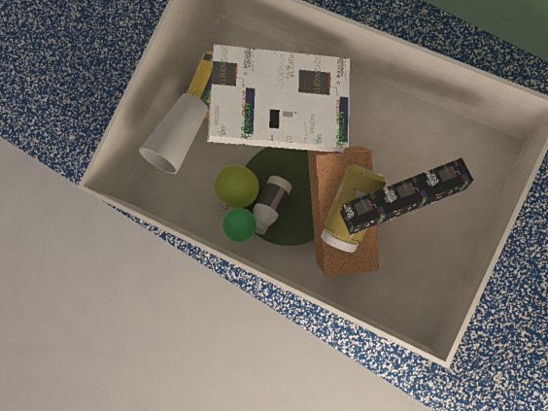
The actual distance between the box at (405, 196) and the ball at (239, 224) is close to 276mm.
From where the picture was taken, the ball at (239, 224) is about 1065mm away.
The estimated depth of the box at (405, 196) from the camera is 941mm.
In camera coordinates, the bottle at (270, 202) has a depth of 1119mm.
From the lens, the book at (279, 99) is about 992mm away.
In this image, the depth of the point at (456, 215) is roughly 1133mm.
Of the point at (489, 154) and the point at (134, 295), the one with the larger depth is the point at (134, 295).
